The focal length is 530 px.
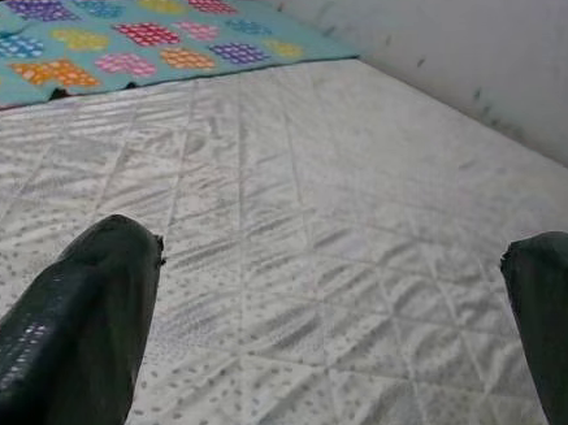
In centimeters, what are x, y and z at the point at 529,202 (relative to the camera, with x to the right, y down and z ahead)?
(48.8, -2.1, 104.8)

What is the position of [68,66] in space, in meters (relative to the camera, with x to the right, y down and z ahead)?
(-0.413, -0.279, 1.032)

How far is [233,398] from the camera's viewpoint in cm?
50.8

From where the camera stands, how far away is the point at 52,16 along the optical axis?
4.021ft

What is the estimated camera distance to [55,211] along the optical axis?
674 mm

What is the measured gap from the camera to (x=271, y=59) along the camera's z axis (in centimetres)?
134.2

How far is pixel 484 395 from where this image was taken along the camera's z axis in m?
0.595

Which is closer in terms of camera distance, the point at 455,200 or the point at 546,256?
the point at 546,256

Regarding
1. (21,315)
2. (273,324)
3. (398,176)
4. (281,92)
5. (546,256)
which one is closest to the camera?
(21,315)

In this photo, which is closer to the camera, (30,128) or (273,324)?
(273,324)

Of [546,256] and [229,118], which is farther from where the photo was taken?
[229,118]

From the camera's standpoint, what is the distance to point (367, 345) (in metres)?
0.612

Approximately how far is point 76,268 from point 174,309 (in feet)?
1.723

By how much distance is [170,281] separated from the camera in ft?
2.018

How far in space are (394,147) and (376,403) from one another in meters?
0.657

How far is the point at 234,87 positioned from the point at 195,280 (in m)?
0.627

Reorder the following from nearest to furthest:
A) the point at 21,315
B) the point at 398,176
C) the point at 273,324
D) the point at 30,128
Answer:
the point at 21,315, the point at 273,324, the point at 30,128, the point at 398,176

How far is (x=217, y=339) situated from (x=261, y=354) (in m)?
0.049

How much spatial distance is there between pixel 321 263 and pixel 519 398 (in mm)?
287

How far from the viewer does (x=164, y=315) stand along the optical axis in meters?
0.570

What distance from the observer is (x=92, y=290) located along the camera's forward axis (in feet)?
0.235

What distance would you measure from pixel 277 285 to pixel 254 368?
13.4 centimetres

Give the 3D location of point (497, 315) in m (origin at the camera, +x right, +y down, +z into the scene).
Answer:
(0.292, 0.140, 0.719)
